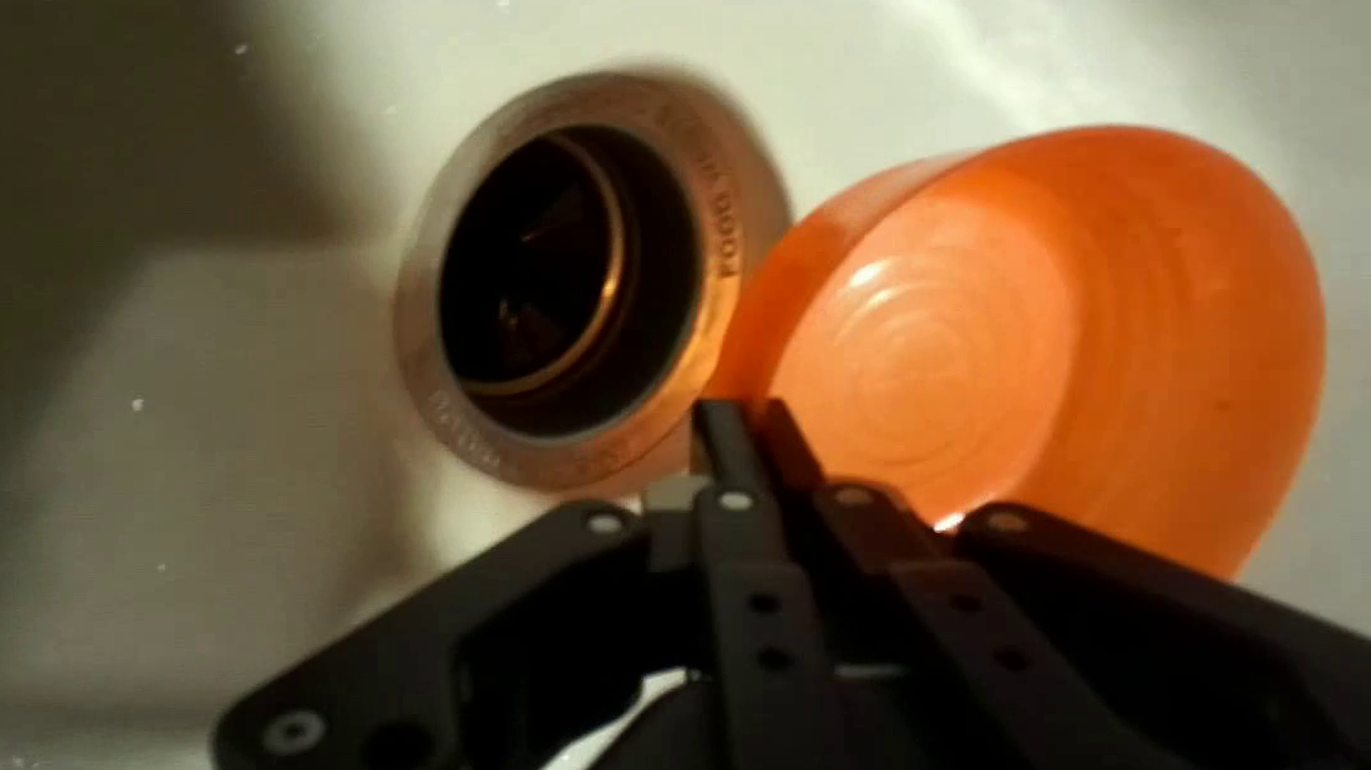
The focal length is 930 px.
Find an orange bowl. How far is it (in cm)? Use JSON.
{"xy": [1030, 329], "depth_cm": 21.1}
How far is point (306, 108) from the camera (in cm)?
19.5
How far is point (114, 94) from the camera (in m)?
0.17
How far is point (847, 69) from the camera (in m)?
0.28
